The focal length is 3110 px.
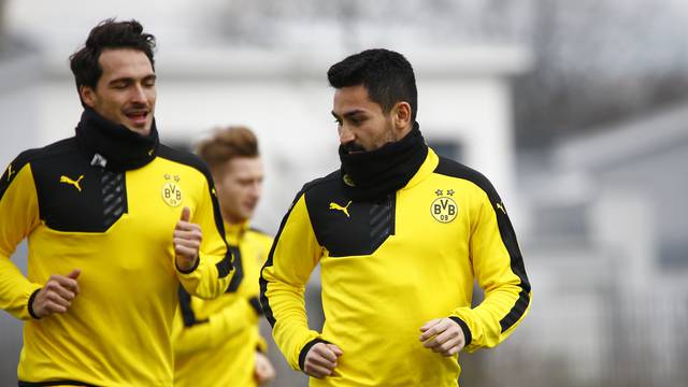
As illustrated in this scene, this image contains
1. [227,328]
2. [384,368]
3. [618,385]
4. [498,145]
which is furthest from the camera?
[498,145]

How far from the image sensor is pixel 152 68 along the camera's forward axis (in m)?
14.8

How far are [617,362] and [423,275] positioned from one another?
75.0 feet

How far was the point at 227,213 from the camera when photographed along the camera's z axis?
18234mm

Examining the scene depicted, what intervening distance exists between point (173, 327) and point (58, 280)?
2657 millimetres

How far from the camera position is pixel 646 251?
53.1m

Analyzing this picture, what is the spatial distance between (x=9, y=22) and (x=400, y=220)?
61038mm

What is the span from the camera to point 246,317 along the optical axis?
17797 mm

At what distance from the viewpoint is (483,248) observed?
43.4 ft

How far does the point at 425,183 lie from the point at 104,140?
5.90 ft

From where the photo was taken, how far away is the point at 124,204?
1453cm

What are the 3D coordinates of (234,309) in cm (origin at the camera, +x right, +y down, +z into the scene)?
(-62, 65, 1761)

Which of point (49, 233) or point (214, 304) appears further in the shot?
point (214, 304)

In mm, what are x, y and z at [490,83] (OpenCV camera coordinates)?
(2708, -2034, 57375)

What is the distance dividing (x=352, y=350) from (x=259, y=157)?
545cm

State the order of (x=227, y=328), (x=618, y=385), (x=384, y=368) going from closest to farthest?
(x=384, y=368), (x=227, y=328), (x=618, y=385)

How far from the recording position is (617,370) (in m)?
35.7

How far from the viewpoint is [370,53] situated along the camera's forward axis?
1334 cm

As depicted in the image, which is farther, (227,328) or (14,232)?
(227,328)

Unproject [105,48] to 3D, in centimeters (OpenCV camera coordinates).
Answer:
(-112, -68, 1466)

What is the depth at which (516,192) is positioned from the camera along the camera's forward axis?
72.9m

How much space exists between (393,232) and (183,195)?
6.21 feet

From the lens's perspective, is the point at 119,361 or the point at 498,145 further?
the point at 498,145
